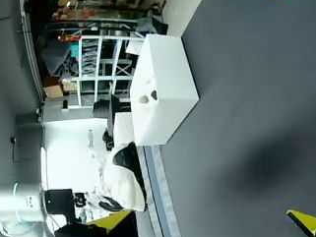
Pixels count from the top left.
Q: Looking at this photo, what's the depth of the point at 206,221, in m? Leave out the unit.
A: 0.634
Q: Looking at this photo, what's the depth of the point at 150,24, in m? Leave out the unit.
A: 3.332
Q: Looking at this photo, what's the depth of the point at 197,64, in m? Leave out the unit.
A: 0.669
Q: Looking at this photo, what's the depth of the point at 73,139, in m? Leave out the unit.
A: 4.842
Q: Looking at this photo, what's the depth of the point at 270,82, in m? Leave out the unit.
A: 0.372
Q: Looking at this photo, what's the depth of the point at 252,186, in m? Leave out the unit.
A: 0.424
